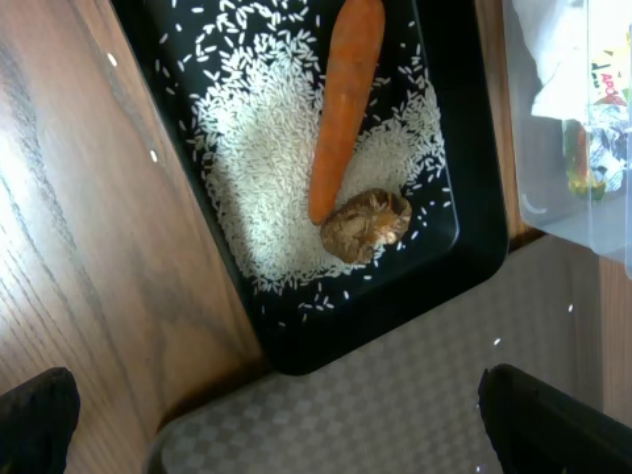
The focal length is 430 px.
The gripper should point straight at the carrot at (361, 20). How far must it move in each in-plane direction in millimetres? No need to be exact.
right 44 mm, up 77 mm
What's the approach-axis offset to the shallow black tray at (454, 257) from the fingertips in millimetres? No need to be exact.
219 mm
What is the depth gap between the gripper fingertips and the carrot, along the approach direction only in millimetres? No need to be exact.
193 mm
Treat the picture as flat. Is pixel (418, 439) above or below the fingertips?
below
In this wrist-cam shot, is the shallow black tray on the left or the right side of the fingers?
right
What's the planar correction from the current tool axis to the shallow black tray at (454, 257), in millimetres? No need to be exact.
right 134 mm, down 86 mm
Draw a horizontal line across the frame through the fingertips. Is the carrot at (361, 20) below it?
no
